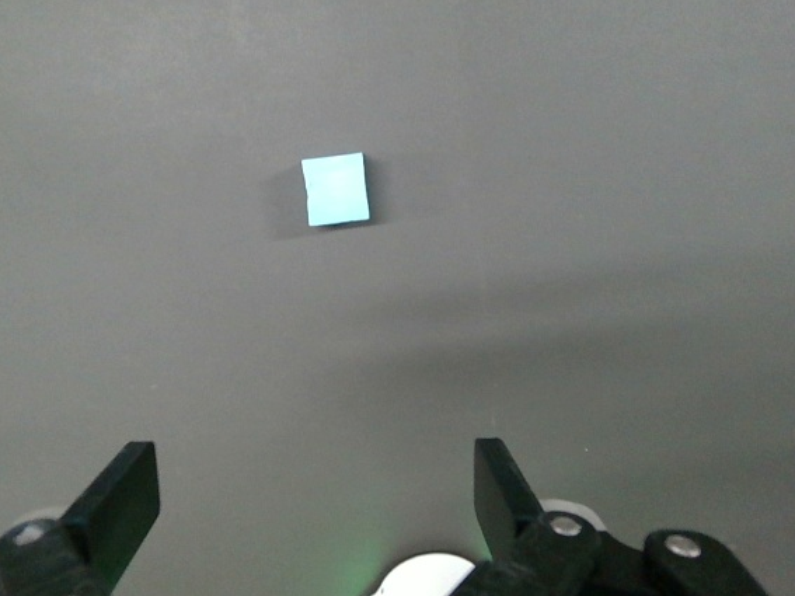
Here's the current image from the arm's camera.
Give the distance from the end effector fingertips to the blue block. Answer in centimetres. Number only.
37.5
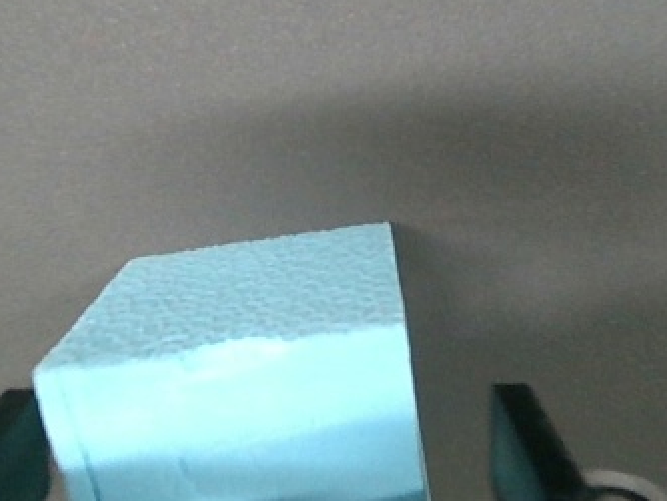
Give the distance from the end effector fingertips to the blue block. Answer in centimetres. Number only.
5.7
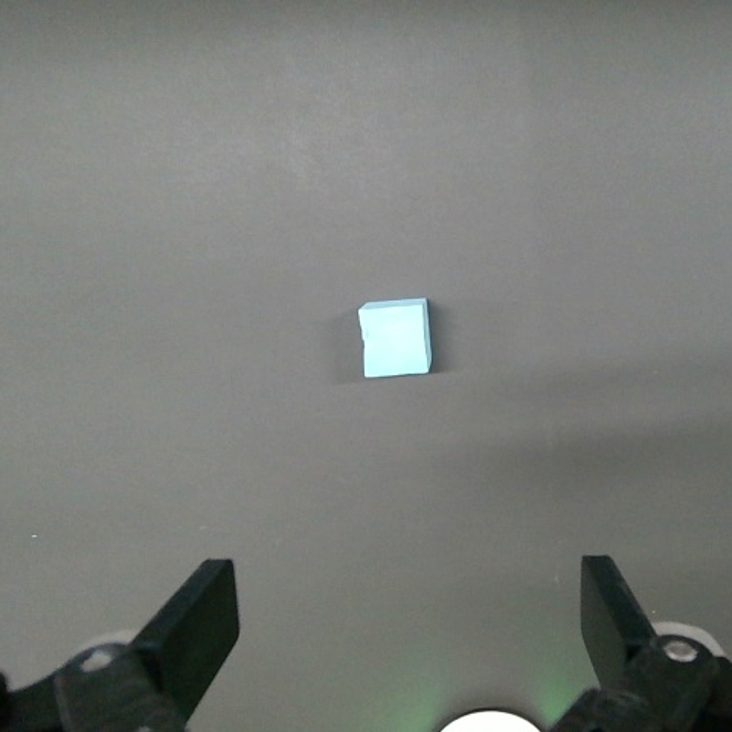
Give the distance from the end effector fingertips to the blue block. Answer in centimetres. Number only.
37.9
